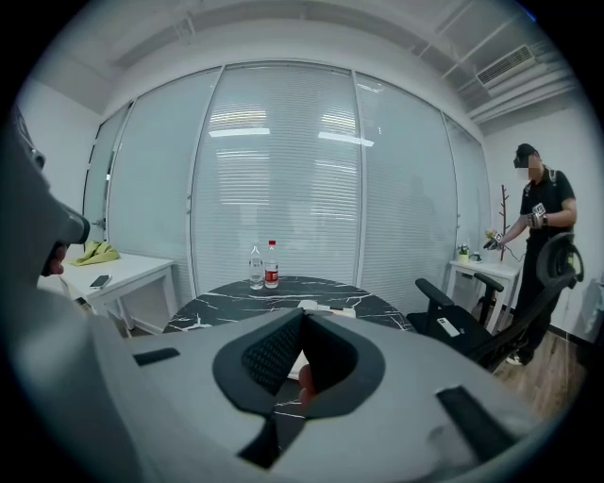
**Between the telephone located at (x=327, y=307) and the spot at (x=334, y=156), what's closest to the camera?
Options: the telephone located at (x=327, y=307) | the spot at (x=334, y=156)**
the telephone located at (x=327, y=307)

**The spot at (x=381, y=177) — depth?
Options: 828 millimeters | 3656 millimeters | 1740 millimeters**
828 millimeters

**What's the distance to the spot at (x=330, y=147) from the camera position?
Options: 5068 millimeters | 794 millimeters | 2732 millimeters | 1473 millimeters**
794 millimeters

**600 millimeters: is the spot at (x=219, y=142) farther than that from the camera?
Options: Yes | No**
Yes

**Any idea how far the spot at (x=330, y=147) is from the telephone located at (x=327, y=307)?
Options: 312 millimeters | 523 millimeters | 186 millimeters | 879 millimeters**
879 millimeters

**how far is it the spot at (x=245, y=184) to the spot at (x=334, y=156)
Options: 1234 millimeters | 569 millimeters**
569 millimeters

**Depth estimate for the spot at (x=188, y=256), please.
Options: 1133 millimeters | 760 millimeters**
760 millimeters

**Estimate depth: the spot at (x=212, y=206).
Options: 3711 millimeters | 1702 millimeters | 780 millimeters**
780 millimeters

